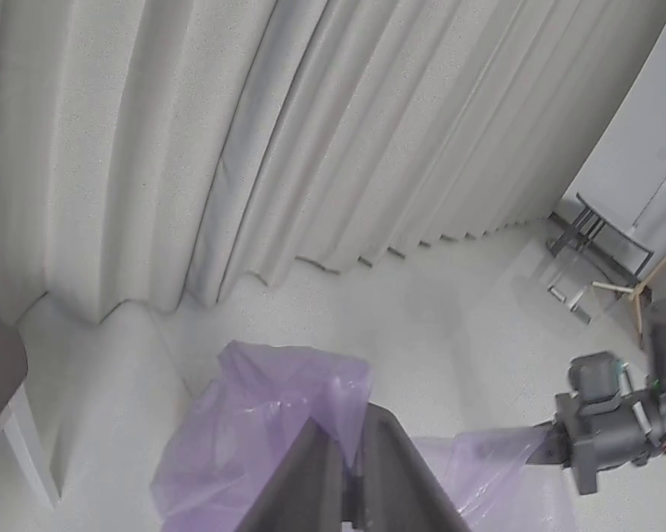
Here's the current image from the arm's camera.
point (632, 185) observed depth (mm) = 2525
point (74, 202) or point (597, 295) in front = point (74, 202)
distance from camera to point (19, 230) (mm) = 575
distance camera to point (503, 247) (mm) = 2159
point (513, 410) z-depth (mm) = 1137
